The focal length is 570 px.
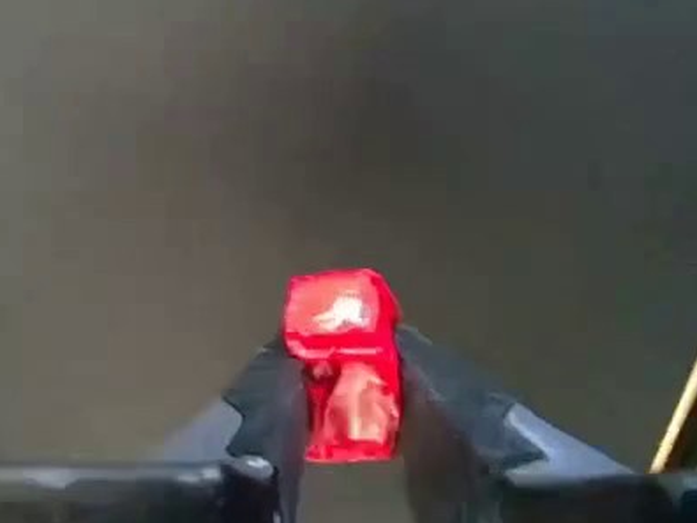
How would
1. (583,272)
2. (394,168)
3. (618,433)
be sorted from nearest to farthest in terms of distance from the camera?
(394,168)
(583,272)
(618,433)

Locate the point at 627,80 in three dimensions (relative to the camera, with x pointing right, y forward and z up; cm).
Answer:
(7.1, 15.6, 4.7)

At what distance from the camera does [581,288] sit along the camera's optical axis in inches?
7.19

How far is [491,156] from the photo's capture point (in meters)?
0.16

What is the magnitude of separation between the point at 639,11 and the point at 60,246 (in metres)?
0.16

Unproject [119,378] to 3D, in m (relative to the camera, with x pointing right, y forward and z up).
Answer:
(-0.072, 0.172, -0.037)

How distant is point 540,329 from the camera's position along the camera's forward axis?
0.614ft

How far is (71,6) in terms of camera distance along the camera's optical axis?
0.13m

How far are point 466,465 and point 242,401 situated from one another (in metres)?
0.03

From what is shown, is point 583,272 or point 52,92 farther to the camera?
point 583,272

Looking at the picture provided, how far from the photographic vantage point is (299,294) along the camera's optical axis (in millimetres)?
91

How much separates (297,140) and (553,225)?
7.8 cm

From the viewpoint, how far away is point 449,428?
71 millimetres

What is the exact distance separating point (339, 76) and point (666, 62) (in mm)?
84

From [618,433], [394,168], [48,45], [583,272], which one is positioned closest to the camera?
[48,45]

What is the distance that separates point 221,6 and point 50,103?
49 millimetres

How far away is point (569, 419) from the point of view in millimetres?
206

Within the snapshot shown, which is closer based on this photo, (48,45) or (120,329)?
(48,45)

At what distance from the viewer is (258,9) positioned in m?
0.13

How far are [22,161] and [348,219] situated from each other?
0.288ft

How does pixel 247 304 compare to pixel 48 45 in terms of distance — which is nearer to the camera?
pixel 48 45

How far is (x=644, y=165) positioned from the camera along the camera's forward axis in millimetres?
167

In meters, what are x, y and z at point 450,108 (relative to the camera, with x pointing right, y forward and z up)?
(0.026, 0.151, 0.039)
